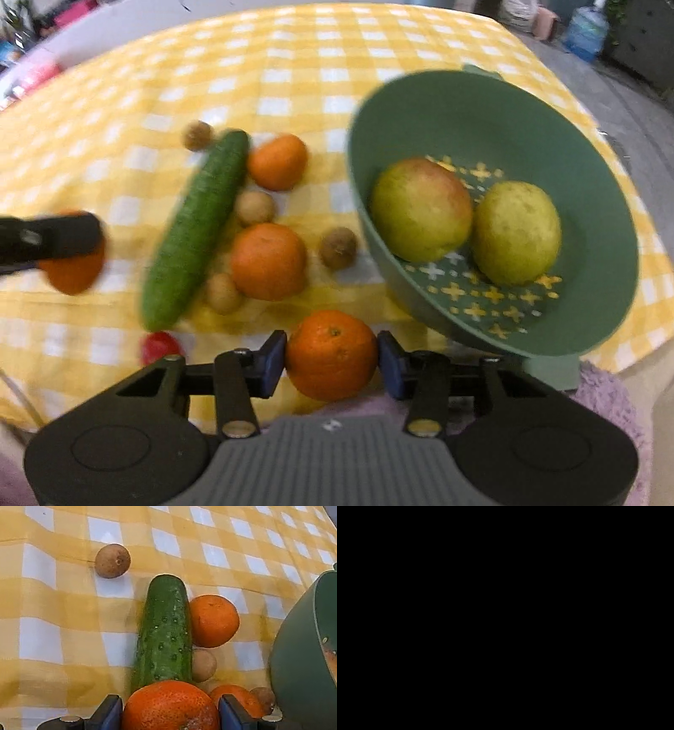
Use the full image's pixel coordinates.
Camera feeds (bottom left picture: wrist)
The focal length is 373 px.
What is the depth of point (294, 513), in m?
0.56
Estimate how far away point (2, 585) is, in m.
0.23
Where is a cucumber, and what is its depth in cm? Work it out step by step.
Location: (162, 632)
Edges: (137, 633), (191, 633)
Apparent span = 191 − 137 = 54 px
True span ≈ 3.7 cm
Distance from the camera = focal length × true span ÷ apparent span = 373 × 3.7 ÷ 54 = 25.6 cm
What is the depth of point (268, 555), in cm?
44.0
